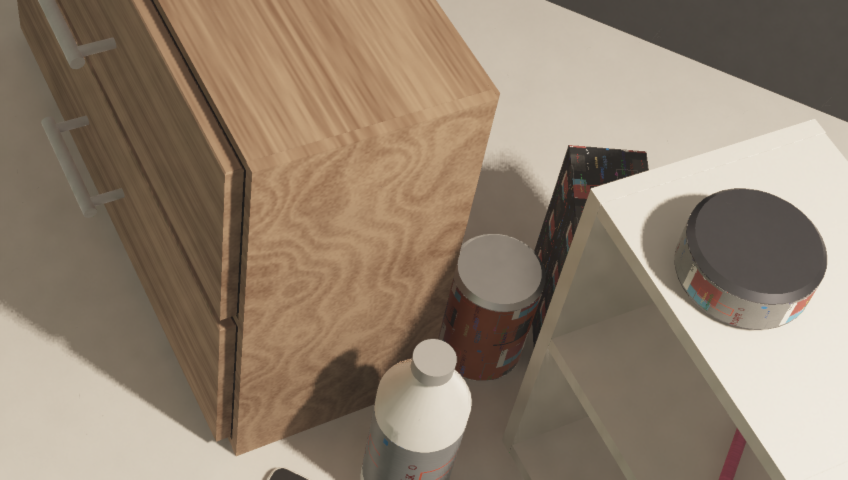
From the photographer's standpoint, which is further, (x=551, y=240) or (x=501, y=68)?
(x=501, y=68)

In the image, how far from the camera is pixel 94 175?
1224 millimetres

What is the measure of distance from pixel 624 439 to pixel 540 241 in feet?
0.910

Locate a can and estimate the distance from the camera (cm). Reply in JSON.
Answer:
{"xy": [750, 258], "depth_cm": 83.4}

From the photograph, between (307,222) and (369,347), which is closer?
(307,222)

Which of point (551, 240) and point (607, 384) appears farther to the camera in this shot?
point (551, 240)

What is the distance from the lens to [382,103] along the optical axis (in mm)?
884

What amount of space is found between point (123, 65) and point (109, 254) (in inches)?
9.92

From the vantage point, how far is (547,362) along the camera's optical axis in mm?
1040

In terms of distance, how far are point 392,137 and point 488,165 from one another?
0.452 m

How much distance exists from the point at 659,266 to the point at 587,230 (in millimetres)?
66

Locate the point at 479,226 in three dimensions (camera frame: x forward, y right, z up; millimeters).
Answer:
(1277, 49, 12)

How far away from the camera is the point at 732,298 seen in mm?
824

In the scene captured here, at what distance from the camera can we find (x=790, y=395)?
0.822 m

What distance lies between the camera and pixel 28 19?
4.210 feet

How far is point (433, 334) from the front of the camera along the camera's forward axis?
1107 millimetres

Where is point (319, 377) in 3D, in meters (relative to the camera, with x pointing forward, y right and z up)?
(1.073, -0.078, -0.103)

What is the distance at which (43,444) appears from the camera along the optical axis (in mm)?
1094
